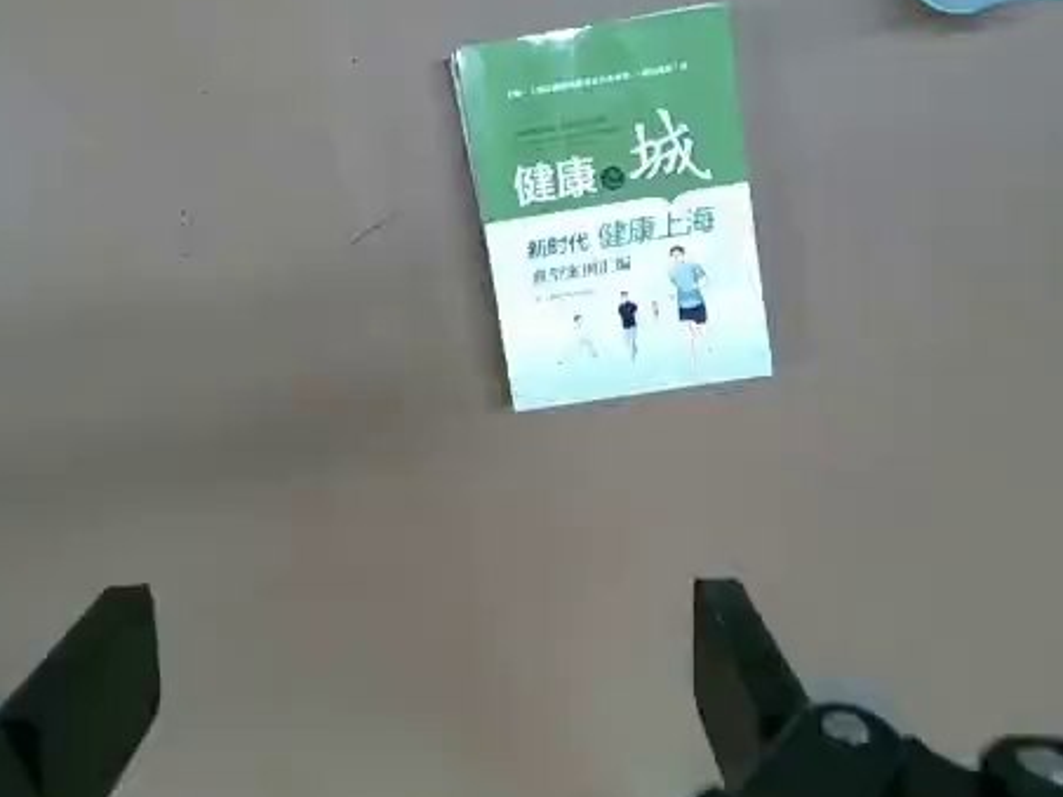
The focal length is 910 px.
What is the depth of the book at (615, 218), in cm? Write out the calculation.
True size ≈ 23.9 cm
Edges: (588, 26), (640, 392)
Size in the image = sqrt((640 - 588)^2 + (392 - 26)^2) = 370 px
Depth = focal length * true size / size in the image = 910 * 23.9 / 370 = 58.8 cm
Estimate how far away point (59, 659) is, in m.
0.119
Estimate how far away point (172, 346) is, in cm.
63.8
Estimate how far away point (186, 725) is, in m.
0.675
